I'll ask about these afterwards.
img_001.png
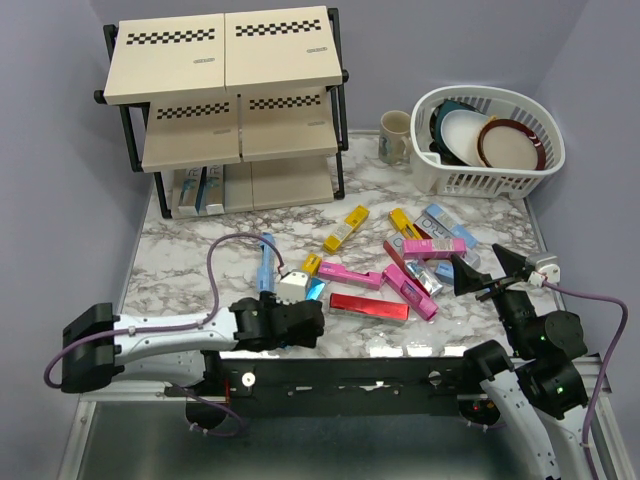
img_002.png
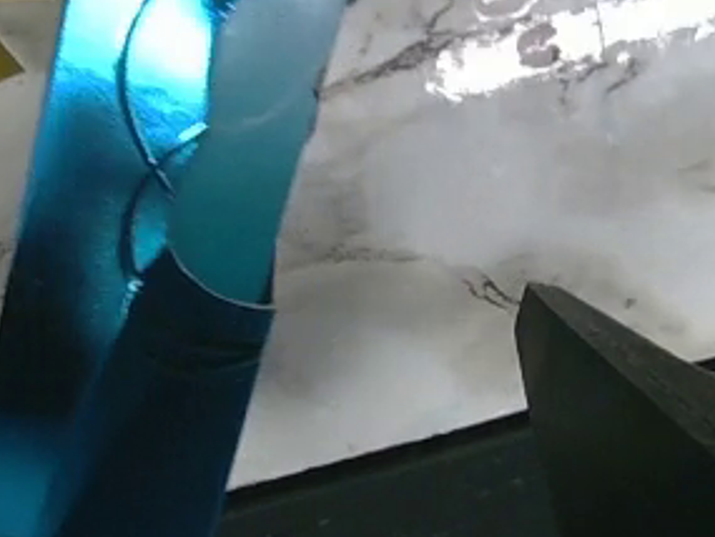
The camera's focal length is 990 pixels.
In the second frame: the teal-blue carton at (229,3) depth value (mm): 126
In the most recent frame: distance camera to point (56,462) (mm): 144
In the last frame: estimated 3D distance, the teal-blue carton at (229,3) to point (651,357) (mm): 67
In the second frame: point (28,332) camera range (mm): 137
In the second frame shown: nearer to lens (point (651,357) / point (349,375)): point (651,357)
